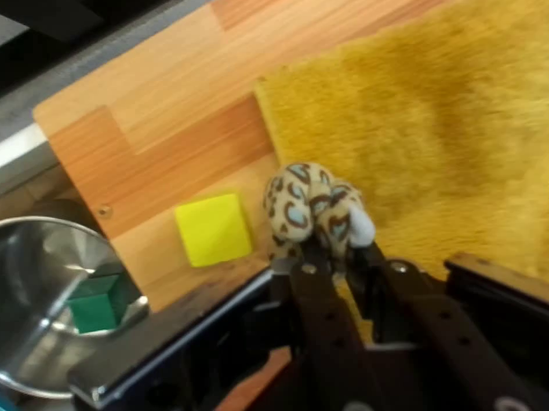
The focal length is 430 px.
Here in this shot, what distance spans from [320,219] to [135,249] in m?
0.115

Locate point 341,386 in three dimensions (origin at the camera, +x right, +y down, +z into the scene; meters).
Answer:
(0.012, 0.031, 0.074)

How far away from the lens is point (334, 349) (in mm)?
85

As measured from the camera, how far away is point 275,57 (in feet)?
0.662

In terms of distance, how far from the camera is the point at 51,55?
2.383 ft

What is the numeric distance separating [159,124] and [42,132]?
72mm

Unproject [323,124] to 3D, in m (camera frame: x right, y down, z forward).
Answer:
(0.023, -0.039, 0.204)

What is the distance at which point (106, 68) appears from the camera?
0.673 ft

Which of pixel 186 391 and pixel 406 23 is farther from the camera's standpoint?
pixel 406 23

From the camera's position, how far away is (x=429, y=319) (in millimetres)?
96

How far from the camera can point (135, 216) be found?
21.8cm

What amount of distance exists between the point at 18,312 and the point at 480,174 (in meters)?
0.309

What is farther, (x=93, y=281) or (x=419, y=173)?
(x=93, y=281)

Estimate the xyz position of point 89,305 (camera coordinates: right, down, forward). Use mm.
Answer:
(-129, 70, 294)

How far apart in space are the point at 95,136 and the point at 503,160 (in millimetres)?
195

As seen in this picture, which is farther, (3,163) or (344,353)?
(3,163)

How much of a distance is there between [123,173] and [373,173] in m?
0.124

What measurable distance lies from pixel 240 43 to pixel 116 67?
0.201 feet

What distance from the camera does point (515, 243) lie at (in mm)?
201

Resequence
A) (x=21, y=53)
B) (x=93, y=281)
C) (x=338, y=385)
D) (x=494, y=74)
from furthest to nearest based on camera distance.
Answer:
(x=21, y=53)
(x=93, y=281)
(x=494, y=74)
(x=338, y=385)

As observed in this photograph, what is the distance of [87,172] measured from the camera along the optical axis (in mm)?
215

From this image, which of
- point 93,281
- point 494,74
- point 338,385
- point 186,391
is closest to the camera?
point 338,385

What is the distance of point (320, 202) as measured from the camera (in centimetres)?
15.4
